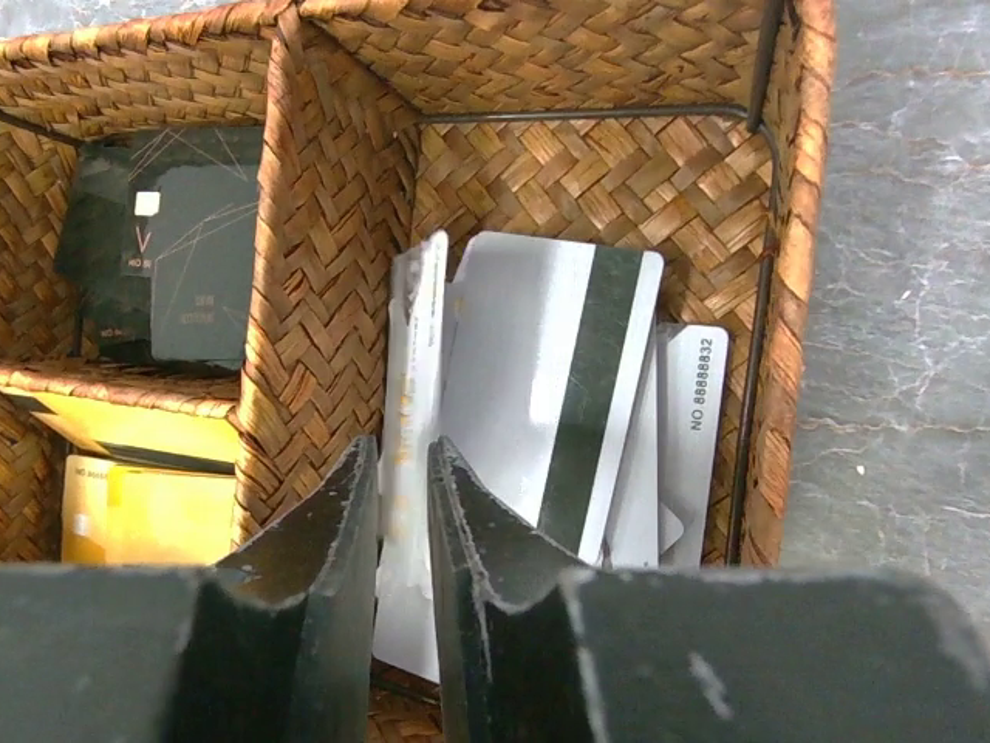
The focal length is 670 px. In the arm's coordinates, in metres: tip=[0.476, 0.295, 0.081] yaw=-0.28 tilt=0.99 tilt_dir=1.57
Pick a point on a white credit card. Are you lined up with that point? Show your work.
White credit card: pixel (693, 344)
Where the gripper would land if lowered straight down: (471, 437)
Gap right in the image: about 0.060 m
Gap up in the image: about 0.026 m
Image right, in the arm's axes = (cos(yaw), sin(yaw)) = (cos(-0.28), sin(-0.28)) = (0.961, -0.276)
Image up, in the arm's axes = (-sin(yaw), cos(yaw)) = (0.276, 0.961)
Move = gap right * image right + gap up * image up = 0.060 * (0.961, -0.276) + 0.026 * (0.276, 0.961) = (0.065, 0.008) m
New position = tip + move = (0.476, 0.295) + (0.065, 0.008) = (0.541, 0.303) m
Distance to move = sqrt(0.065^2 + 0.008^2) = 0.065 m
Lined up (within 0.02 m)? 0.065 >= 0.02, so no
